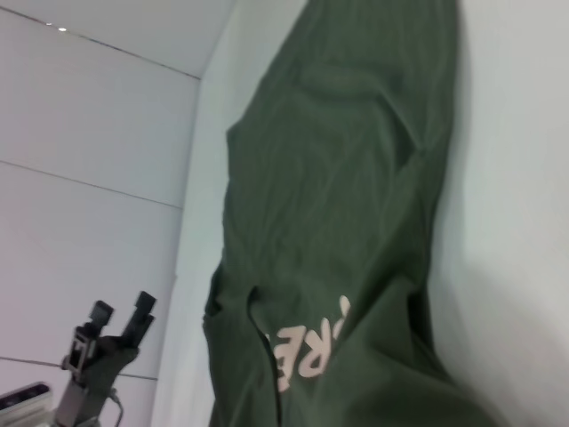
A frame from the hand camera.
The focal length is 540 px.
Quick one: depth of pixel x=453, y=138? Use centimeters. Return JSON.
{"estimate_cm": 35.5}

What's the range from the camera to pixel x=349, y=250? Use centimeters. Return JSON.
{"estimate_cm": 44.0}

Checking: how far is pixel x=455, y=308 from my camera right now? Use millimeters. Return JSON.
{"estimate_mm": 312}

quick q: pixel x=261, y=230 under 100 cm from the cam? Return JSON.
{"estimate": true}

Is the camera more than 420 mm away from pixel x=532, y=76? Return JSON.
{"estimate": false}

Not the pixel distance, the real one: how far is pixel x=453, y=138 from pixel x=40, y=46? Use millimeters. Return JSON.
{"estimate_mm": 1155}

